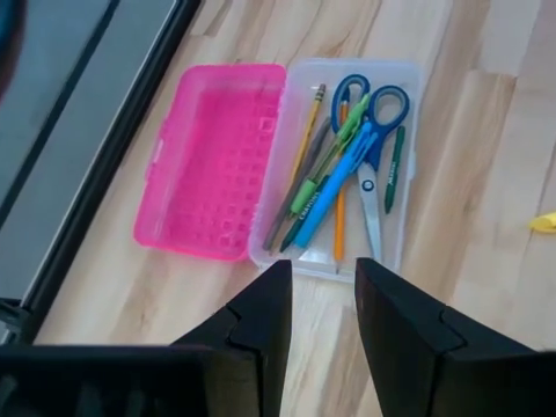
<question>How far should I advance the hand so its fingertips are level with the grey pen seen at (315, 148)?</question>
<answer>0.281 meters.</answer>
